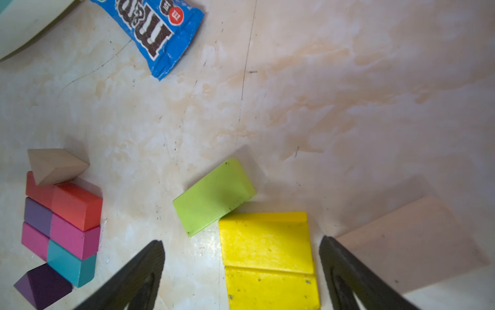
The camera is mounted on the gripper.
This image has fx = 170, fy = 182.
**Does the robot need to move its hand up or down, as its camera sees things, to point at the blue packet?**
up

**Compute the distance along the gripper's forward axis from the finger tips to the green block at pixel 224,190. Use cm.**
~3.7 centimeters

**State whether the blue packet appears left or right of the gripper.**
left

**Relative to the gripper, how far over to the left or right is the green block at pixel 224,190, in cm?**
1.3 centimeters to the left

**distance gripper fingertips→the brown block at pixel 55,166, in cm?**
~20.6 centimeters

**Along the approach vector, what's the offset from the TCP to the blue packet, in cm?**
~10.7 centimeters

